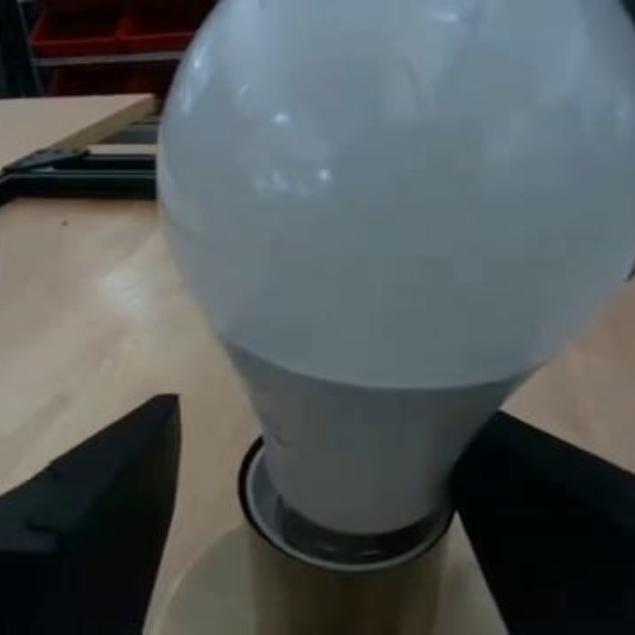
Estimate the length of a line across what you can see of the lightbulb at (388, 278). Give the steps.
Physical span ≈ 4.9 cm
Edges: (186, 278), (625, 278)
Span in the image = 625 - 186 = 439 px
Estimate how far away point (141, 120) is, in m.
0.847
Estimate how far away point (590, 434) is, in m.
0.217
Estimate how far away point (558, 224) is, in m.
0.054
